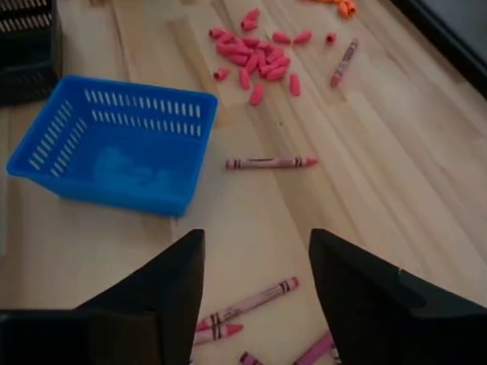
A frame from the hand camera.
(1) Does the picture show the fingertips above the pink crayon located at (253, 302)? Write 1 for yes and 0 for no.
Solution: 1.
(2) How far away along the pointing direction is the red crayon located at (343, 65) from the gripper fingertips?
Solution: 0.329 m forward.
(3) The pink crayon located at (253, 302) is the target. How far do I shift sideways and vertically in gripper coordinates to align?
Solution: The gripper should go 0.008 m right and 0.126 m down.
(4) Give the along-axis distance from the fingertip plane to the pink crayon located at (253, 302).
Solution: Approximately 0.118 m.
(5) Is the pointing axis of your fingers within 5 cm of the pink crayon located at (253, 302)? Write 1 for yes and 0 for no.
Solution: 0
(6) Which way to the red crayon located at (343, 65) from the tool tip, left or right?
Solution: Right, no doubt.
